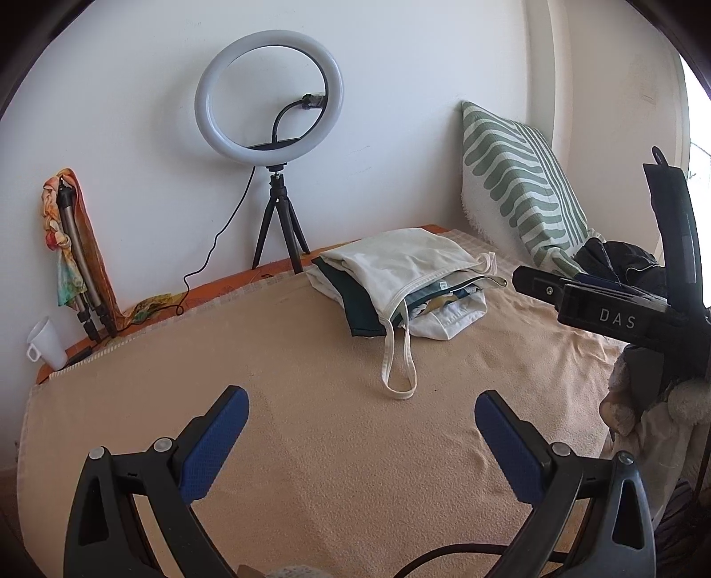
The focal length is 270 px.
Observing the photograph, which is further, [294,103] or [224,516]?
[294,103]

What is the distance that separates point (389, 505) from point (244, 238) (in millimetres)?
525

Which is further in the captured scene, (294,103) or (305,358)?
(294,103)

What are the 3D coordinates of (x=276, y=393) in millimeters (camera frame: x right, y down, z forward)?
(-95, 99, 294)

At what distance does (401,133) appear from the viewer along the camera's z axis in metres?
0.583

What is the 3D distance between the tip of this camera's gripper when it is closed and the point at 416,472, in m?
0.160

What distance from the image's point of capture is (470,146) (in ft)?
2.099

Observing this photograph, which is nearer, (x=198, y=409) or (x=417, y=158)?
(x=198, y=409)

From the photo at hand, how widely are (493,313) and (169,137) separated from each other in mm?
640

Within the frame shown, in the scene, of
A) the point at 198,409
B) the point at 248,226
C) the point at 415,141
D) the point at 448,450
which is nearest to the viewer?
the point at 448,450

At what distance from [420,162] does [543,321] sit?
1.710 ft

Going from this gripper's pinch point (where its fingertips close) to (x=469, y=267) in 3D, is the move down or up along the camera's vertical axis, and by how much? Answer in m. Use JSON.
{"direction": "up", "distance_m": 0.101}

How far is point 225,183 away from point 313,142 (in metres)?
0.183

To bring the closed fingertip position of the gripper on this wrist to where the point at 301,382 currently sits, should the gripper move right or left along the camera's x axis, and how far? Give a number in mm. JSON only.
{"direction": "left", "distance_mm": 68}

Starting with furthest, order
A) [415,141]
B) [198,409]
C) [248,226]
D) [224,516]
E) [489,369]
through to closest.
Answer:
[415,141], [248,226], [489,369], [198,409], [224,516]

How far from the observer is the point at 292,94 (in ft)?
1.311

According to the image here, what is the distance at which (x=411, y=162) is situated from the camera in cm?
64.7

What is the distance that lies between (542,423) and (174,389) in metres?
0.459

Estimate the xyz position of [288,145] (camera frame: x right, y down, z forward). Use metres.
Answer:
(-0.124, -0.284, 0.405)

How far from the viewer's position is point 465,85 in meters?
0.581

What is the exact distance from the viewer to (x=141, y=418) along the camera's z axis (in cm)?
24.1

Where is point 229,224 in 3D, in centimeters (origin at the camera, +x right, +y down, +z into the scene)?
(-25.9, -16.6, 48.3)

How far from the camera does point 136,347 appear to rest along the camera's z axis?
0.342 meters

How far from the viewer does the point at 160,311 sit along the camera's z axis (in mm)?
435

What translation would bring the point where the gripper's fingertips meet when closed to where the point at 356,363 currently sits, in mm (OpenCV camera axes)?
(-3, 34, 205)

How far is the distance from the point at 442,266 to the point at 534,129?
3.234ft

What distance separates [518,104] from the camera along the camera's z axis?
735mm
